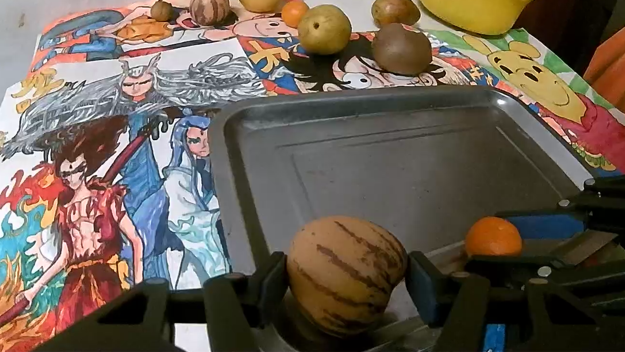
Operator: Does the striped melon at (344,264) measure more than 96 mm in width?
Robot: Nope
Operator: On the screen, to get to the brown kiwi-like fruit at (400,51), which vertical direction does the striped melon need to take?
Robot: Up
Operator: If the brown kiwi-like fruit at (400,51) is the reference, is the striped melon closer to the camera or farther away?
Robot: Closer
